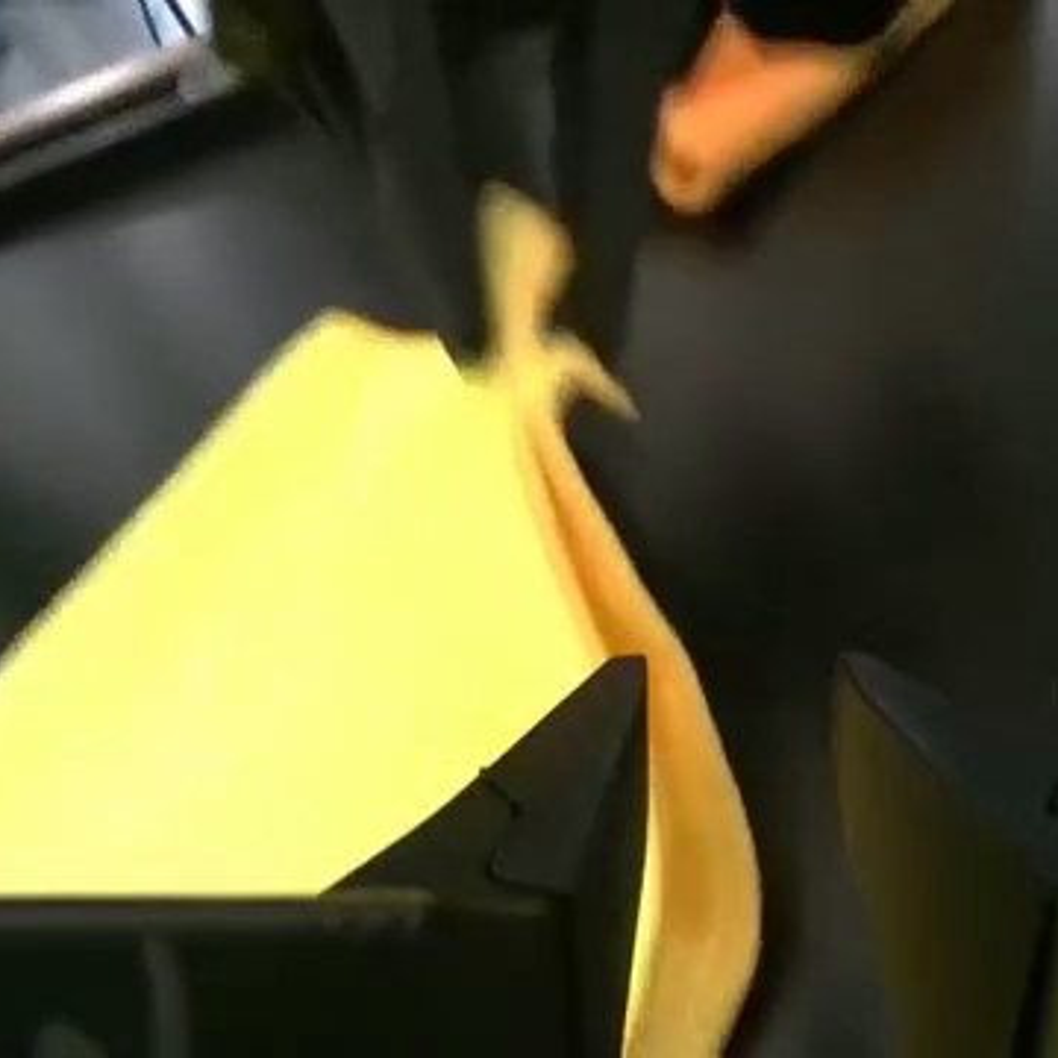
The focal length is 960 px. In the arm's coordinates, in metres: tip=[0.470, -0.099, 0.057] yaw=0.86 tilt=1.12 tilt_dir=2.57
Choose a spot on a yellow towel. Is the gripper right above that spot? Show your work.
Yellow towel: pixel (360, 592)
Spot straight below the gripper: (826, 904)
Offset right in the image ≈ -0.100 m
Offset up in the image ≈ 0.083 m
Image right, in the arm's axes = (cos(yaw), sin(yaw)) = (cos(0.86), sin(0.86)) = (0.652, 0.758)
Image up, in the arm's axes = (-sin(yaw), cos(yaw)) = (-0.758, 0.652)
Move = offset right · image right + offset up · image up = -0.100 · (0.652, 0.758) + 0.083 · (-0.758, 0.652) = (-0.128, -0.022) m
Goal = tip + move = (0.470, -0.099) + (-0.128, -0.022) = (0.342, -0.121) m
Length of the move = √((-0.128)² + (-0.022)²) = 0.130 m
Lined up (within 0.02 m)? 0.130 ≥ 0.02, so no
